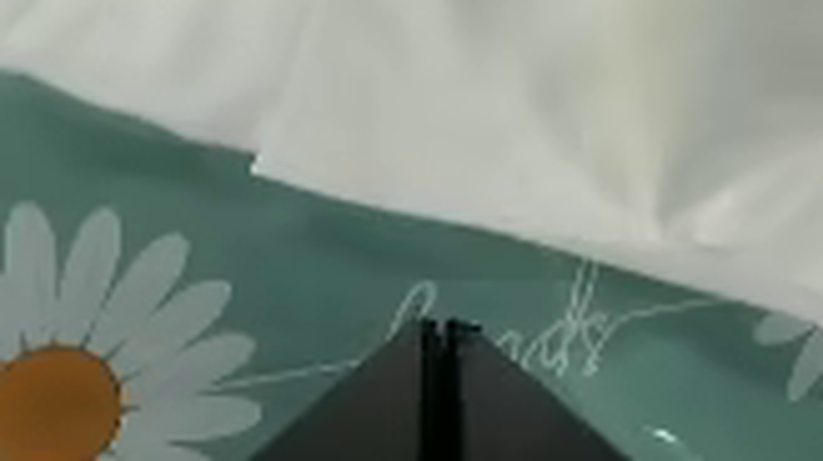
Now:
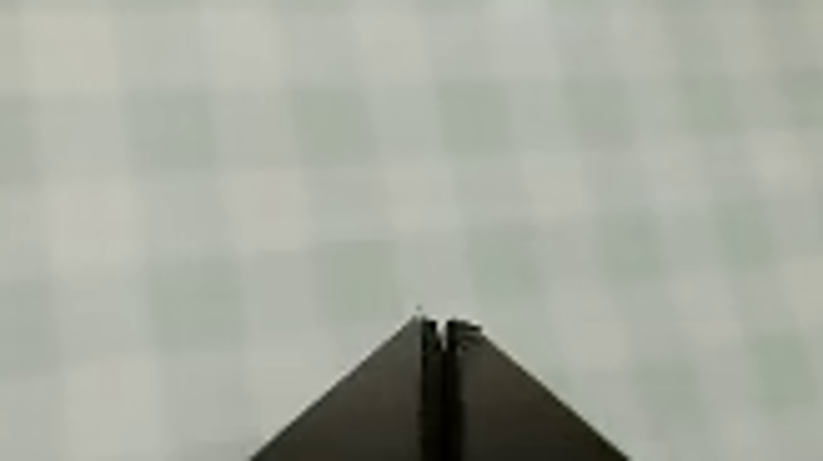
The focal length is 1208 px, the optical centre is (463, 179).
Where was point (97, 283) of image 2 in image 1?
out of view
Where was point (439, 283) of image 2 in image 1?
out of view
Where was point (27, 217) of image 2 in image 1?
out of view
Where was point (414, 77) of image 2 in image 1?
out of view
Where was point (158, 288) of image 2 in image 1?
out of view
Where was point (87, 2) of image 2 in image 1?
out of view
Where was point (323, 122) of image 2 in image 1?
out of view
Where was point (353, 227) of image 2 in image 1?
out of view
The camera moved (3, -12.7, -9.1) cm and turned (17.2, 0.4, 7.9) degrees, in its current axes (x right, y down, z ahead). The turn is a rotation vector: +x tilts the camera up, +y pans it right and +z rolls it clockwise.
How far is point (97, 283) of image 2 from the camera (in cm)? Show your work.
In image 1: out of view, so can't triangulate
Estimated depth ≈ 48.7 cm
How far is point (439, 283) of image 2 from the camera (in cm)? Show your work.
In image 1: out of view, so can't triangulate
Estimated depth ≈ 55.6 cm
